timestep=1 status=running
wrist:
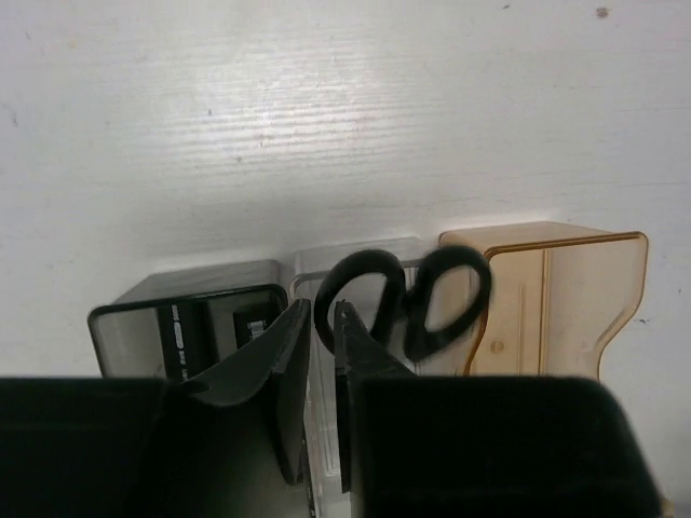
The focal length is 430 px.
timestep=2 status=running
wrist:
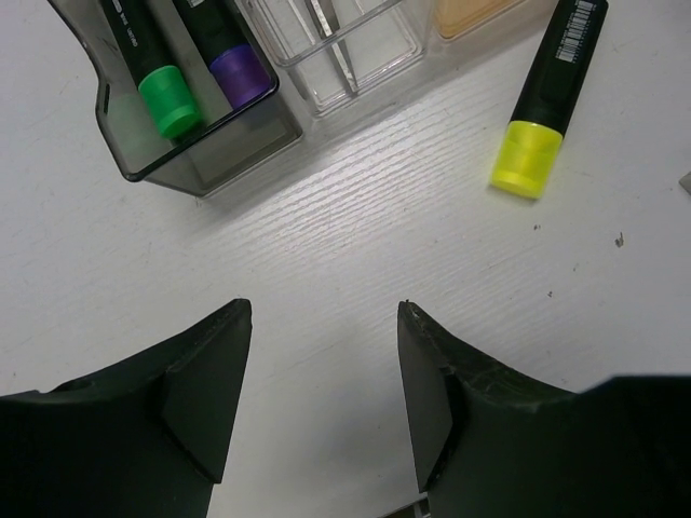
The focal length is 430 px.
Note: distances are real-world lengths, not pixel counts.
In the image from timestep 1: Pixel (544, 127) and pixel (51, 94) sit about 25.9 centimetres from each other.
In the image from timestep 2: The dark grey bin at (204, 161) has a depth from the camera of 20.9 centimetres.
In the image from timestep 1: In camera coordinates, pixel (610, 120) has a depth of 24.1 centimetres.
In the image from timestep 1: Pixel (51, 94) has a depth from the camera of 20.5 centimetres.
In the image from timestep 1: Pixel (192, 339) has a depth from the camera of 22.7 centimetres.
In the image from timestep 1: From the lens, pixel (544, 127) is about 23.8 centimetres away.
